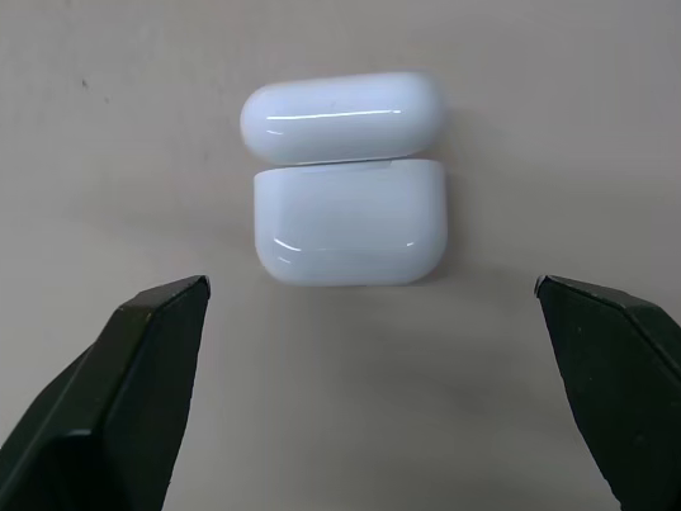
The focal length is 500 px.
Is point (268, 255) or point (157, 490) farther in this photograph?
point (268, 255)

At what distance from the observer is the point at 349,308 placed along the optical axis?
0.406ft

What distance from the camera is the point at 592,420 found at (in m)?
0.08

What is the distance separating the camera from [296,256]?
0.12 meters

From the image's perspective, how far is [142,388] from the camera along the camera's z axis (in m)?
0.07

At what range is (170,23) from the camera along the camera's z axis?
0.15 m

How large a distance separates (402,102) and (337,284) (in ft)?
0.15

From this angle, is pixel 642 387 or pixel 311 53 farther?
pixel 311 53

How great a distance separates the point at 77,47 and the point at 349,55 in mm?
84

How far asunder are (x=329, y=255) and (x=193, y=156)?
0.05 metres

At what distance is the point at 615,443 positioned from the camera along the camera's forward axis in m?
0.08

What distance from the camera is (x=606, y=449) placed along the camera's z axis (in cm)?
7.8

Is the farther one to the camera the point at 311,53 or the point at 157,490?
the point at 311,53

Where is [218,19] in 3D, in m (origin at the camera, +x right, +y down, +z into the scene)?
(-0.036, -0.070, 0.148)

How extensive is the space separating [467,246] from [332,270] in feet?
0.11

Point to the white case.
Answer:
(349, 221)

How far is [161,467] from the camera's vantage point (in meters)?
0.07

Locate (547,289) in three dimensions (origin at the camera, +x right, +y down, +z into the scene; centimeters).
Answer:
(4.1, 0.7, 10.0)
